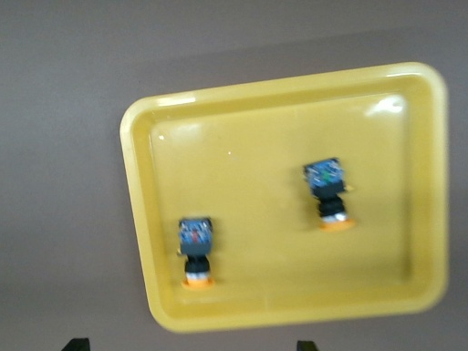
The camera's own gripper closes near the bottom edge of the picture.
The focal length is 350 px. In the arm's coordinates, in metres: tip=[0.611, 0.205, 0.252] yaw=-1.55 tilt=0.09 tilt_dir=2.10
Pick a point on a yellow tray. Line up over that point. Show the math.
Yellow tray: at (273, 118)
Going straight down, the gripper lands at: (225, 236)
Offset right in the image: about 0.054 m
Offset up in the image: about 0.133 m
Image right, in the arm's axes = (cos(yaw), sin(yaw)) = (cos(-1.55), sin(-1.55)) = (0.021, -1.000)
Image up, in the arm's axes = (-sin(yaw), cos(yaw)) = (1.000, 0.021)
Move = offset right * image right + offset up * image up = 0.054 * (0.021, -1.000) + 0.133 * (1.000, 0.021) = (0.134, -0.051) m
New position = tip + move = (0.611, 0.205) + (0.134, -0.051) = (0.745, 0.154) m
Distance to move = sqrt(0.134^2 + (-0.051)^2) = 0.143 m
Lined up before moving (within 0.02 m)? 0.143 >= 0.02, so no
